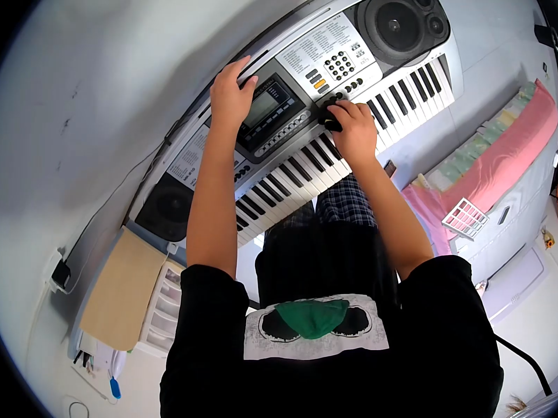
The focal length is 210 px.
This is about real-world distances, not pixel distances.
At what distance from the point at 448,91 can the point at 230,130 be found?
1.744ft

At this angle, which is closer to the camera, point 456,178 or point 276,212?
point 276,212

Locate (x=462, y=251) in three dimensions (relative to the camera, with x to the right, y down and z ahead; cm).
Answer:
(125.2, 31.7, 105.2)

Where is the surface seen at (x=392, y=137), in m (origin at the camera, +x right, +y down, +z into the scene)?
(0.276, -0.175, 0.449)

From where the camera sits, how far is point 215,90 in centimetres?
29.2

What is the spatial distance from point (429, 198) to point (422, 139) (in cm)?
38.6

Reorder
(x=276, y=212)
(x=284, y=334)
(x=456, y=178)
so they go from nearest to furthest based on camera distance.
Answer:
(x=284, y=334) < (x=276, y=212) < (x=456, y=178)

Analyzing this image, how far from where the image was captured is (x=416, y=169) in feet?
3.840

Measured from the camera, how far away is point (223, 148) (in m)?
0.293

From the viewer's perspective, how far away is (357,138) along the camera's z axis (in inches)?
12.70

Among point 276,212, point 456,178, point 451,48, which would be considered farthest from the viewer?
point 456,178

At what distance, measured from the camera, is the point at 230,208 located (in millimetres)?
312

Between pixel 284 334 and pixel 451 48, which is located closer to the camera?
pixel 284 334

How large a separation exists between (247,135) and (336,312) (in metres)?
0.354

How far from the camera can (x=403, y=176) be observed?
121.2cm

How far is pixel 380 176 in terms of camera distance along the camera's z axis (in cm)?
33.3

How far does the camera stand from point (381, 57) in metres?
0.297

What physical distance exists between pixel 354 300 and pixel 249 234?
1.428 feet

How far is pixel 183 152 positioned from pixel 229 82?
0.196 meters

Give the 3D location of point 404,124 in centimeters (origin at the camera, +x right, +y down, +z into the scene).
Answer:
(30.1, -20.6, 42.5)

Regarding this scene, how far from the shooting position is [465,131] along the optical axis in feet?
3.205

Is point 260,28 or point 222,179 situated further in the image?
point 260,28

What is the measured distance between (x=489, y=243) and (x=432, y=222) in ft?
2.538
